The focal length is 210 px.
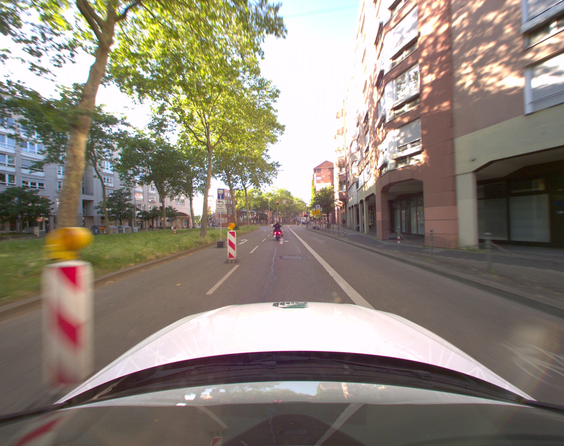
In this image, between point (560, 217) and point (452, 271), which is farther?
point (560, 217)

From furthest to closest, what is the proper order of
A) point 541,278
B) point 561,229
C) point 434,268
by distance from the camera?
1. point 561,229
2. point 434,268
3. point 541,278

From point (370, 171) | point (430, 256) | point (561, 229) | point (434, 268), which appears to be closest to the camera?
point (434, 268)

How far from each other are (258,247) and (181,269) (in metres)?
6.11

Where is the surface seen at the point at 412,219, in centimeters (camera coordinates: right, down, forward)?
(985, -29, 1588)

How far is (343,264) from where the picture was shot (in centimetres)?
758

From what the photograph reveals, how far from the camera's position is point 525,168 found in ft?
28.8

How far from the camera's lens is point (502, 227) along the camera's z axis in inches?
376

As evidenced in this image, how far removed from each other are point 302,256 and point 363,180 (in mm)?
14492

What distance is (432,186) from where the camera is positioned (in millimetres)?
9654

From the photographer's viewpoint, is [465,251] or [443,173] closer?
[465,251]

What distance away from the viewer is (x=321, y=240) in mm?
17215

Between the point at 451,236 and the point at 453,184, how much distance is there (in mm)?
2185

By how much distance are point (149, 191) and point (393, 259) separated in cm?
6103

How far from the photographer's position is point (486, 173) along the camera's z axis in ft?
28.5

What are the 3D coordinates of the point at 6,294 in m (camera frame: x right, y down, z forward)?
(-5.27, 1.35, 4.24)

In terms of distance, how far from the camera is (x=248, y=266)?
24.9 feet

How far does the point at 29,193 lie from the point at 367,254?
4853cm

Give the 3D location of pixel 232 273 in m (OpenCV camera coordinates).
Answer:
(-1.51, 1.52, 6.63)

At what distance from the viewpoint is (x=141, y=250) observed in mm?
8667

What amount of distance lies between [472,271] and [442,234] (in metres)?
4.18

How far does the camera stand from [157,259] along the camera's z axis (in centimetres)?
842

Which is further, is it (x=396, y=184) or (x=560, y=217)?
(x=396, y=184)
